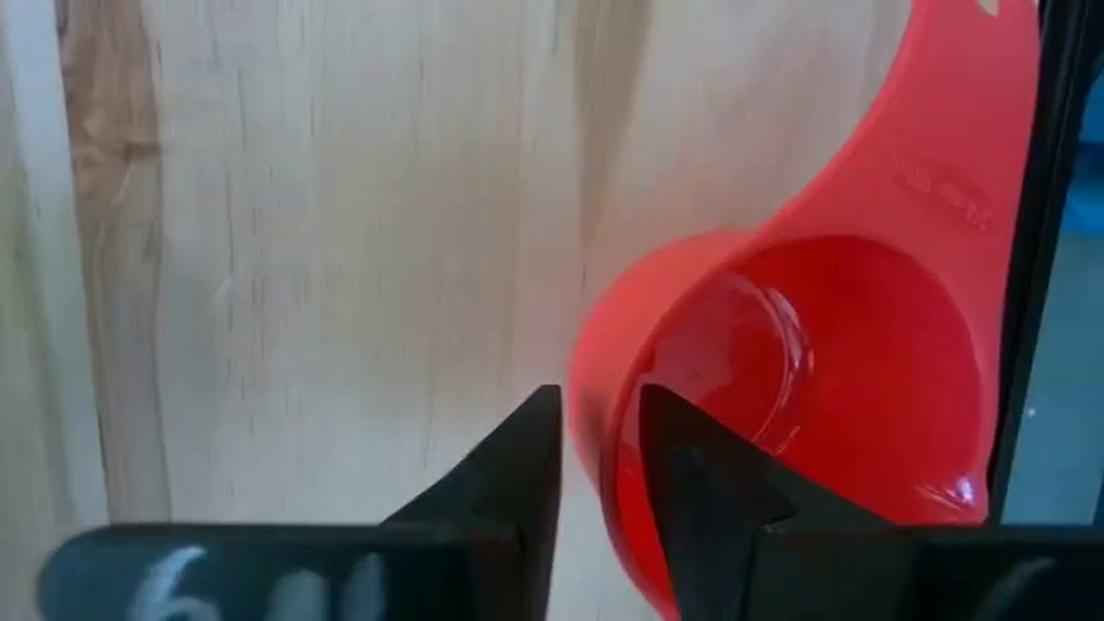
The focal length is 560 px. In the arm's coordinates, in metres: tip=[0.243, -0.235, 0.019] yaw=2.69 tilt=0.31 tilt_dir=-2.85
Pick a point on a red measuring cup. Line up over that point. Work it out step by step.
Red measuring cup: at (811, 361)
Where the gripper would land: (607, 412)
Gap right in the image ≈ 0.056 m
Gap up in the image ≈ 0.004 m
Image right, in the arm's axes = (cos(yaw), sin(yaw)) = (cos(2.69), sin(2.69)) = (-0.900, 0.436)
Image up, in the arm's axes = (-sin(yaw), cos(yaw)) = (-0.436, -0.900)
Move = gap right × image right + gap up × image up = 0.056 × (-0.900, 0.436) + 0.004 × (-0.436, -0.900) = (-0.052, 0.021) m
Target = tip + move = (0.243, -0.235) + (-0.052, 0.021) = (0.191, -0.214) m
Distance to move = √((-0.052)² + 0.021²) = 0.056 m
Lined up before moving (within 0.02 m)? 0.056 ≥ 0.02, so no
